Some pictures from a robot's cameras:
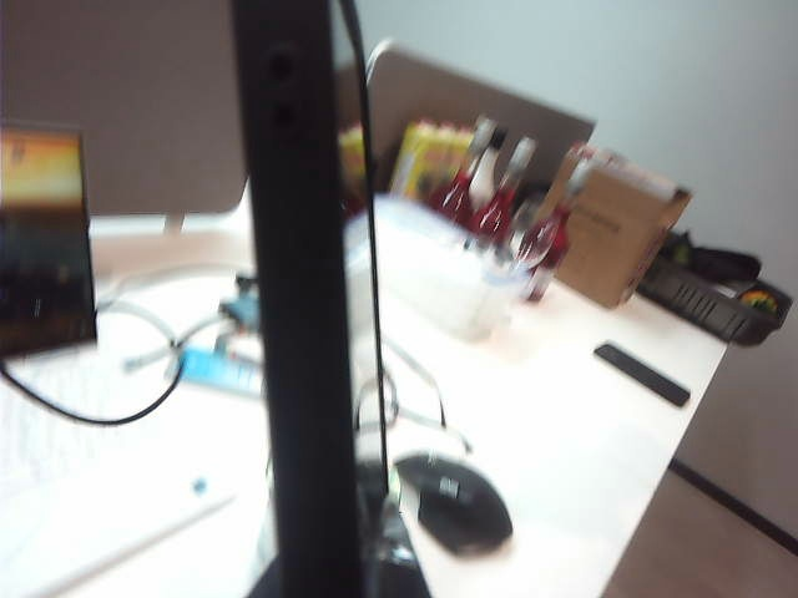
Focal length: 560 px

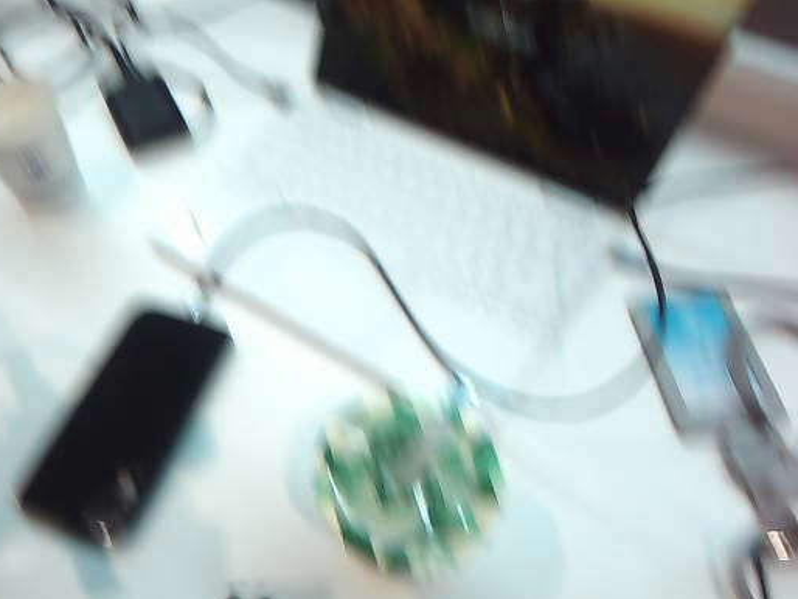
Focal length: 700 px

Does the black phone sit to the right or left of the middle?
left
